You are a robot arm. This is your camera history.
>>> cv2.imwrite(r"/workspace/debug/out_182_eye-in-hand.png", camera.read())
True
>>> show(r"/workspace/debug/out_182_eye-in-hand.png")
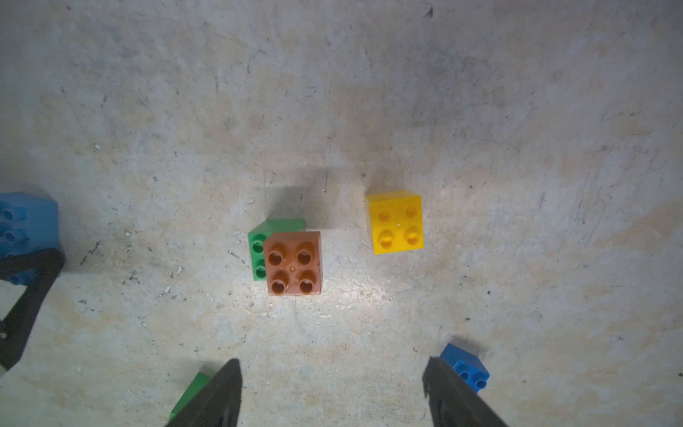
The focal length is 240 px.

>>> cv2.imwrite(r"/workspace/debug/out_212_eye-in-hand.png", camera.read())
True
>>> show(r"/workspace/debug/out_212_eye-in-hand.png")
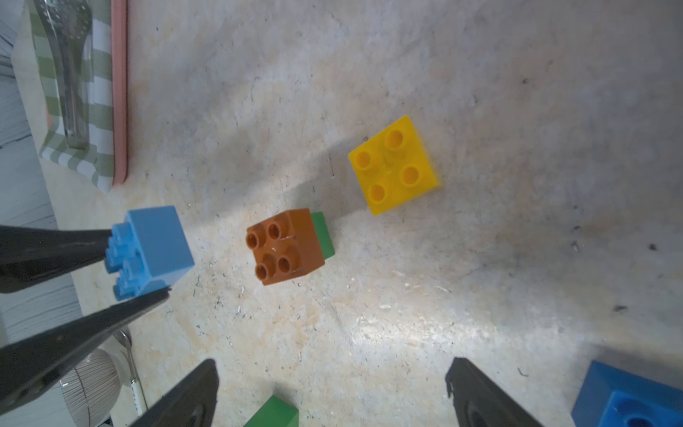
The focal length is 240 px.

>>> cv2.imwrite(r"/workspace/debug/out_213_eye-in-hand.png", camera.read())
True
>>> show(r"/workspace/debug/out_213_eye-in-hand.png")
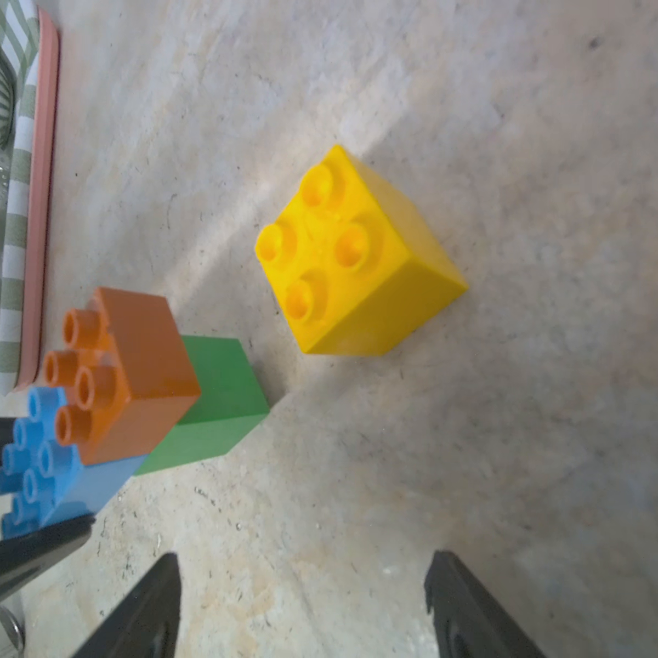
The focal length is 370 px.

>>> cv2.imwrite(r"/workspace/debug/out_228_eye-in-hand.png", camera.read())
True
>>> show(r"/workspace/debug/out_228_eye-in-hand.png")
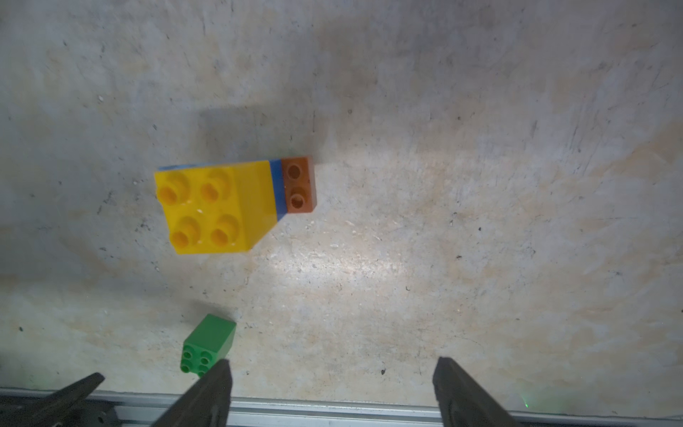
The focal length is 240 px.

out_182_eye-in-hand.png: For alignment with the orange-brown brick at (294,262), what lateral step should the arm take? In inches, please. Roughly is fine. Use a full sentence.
The arm's lateral step to align the jaws with the orange-brown brick at (294,262) is 1 inch to the left.
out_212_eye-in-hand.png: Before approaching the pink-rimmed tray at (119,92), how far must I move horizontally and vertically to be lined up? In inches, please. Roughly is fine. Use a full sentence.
Lining up the fingers on the pink-rimmed tray at (119,92) means moving them 10 inches to the left and 4 inches up.
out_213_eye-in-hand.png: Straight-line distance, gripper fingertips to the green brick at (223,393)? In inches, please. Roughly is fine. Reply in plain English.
Distance from the fingertips to the green brick at (223,393): 2 inches.
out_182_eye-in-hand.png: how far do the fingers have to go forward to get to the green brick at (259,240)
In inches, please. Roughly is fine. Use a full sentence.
The green brick at (259,240) lies ahead of the gripper tips, along the gripper axis, by 3 inches.
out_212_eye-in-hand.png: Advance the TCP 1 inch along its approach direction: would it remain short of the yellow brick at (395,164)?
yes
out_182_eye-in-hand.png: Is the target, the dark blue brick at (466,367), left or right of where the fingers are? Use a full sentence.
With the gripper as reference, the dark blue brick at (466,367) sits to the right.
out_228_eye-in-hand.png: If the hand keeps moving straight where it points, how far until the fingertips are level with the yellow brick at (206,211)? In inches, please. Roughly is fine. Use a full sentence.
The axial distance from the jaws to the yellow brick at (206,211) is 1 inch.
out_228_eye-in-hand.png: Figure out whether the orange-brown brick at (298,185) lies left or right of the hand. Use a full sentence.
Compared with the jaws, the orange-brown brick at (298,185) is off to the left.
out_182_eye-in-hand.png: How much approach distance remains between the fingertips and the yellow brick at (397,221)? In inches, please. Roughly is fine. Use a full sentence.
The gripper's remaining advance to be level with the yellow brick at (397,221) is 3 inches.
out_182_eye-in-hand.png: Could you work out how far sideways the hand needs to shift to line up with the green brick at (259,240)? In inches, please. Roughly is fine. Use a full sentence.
Centering the tool tip on the green brick at (259,240) calls for a sideways translation of 2 inches to the left.
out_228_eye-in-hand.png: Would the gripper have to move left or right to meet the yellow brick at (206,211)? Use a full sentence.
Relative to the gripper, the yellow brick at (206,211) is on the left.
